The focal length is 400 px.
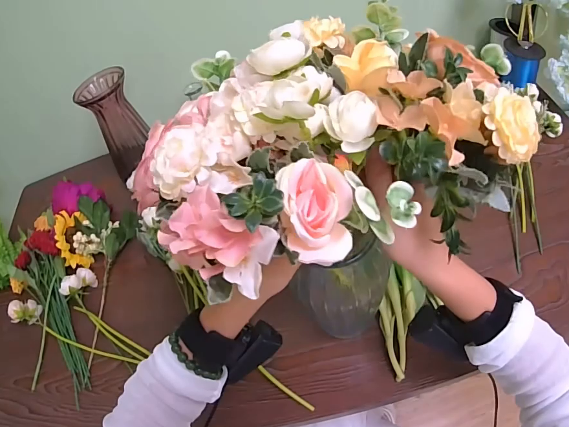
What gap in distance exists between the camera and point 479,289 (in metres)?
0.28

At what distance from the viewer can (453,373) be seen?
0.40 metres

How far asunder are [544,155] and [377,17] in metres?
0.49

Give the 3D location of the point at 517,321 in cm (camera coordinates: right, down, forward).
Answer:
(19.0, 8.9, 27.6)

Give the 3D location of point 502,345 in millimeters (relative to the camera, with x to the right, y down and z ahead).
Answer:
(178, 108, 277)

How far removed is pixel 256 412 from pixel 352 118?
366mm

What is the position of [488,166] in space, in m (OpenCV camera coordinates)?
(0.124, -0.028, 0.219)

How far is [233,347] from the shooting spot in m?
0.36

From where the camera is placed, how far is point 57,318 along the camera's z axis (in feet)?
1.77

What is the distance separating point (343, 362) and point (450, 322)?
173 millimetres

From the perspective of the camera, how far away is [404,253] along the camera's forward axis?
0.916 feet

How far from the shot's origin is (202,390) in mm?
325

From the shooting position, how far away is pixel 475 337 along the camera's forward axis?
0.30 meters

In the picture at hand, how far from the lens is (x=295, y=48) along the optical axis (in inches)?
9.33

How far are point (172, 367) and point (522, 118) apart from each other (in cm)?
32.1

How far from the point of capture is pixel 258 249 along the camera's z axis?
0.684 feet

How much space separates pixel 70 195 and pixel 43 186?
0.671 feet

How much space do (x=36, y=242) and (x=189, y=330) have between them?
0.43 meters
